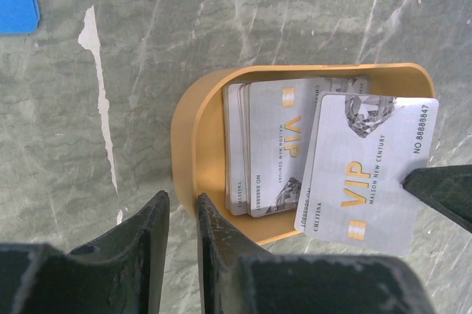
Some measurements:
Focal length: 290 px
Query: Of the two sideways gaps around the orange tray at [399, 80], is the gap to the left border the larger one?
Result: yes
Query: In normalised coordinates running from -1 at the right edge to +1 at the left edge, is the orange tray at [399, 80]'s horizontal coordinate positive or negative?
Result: negative
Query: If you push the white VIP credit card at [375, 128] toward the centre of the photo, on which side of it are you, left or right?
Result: right
